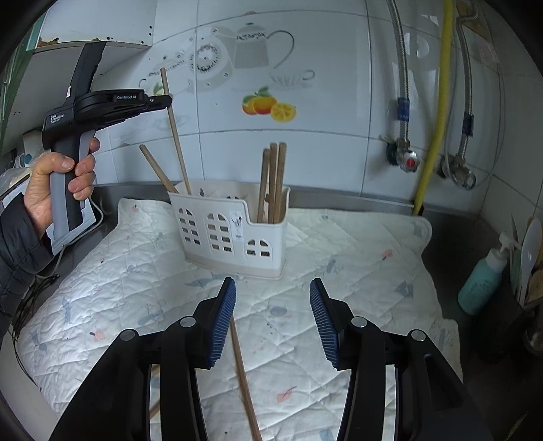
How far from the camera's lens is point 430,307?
25.4 centimetres

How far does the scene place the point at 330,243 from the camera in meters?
0.395

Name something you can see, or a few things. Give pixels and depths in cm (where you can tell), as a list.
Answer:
- utensil holder [234,227]: 30.1 cm
- quilted mat [339,271]: 35.3 cm
- pump bottle [482,281]

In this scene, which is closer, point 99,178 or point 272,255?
point 272,255

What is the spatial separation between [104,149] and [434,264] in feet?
3.064

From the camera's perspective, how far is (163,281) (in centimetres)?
33.1

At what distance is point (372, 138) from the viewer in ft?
1.032

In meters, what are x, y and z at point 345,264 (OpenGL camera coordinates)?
(0.140, -0.062, -0.369)

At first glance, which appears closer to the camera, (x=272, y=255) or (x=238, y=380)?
(x=238, y=380)

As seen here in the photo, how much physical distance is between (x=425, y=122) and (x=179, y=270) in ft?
1.752

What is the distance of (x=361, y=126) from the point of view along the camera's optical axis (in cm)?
30.9

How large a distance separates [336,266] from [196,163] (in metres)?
0.357

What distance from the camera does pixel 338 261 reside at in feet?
1.230

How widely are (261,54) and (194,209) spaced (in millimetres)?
300

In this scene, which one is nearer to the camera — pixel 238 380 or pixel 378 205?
pixel 238 380

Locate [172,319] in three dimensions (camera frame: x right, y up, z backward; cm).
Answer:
(-14.7, -13.2, -26.6)

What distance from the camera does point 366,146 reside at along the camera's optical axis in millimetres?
325

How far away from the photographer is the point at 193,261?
37.7 cm
